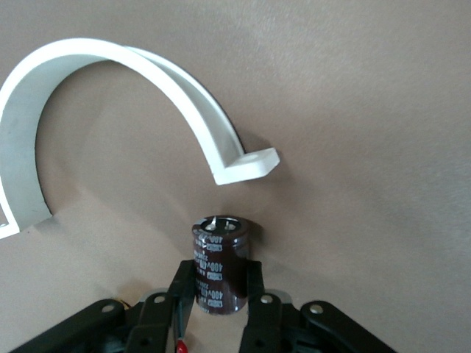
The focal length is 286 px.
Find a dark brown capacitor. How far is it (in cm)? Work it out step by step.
Location: (219, 263)
Endpoints: (220, 215), (223, 314)
Size in pixels = sqrt((223 - 220)^2 + (314 - 215)^2) = 99 px
Physical size ≈ 5.0 cm
Distance = focal length * physical size / size in pixels = 286 * 5.0 / 99 = 14.4 cm
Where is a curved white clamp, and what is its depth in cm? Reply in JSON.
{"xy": [187, 100], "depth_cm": 12.5}
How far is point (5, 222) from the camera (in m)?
0.226
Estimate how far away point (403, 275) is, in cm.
14.3
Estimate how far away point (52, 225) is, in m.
0.212
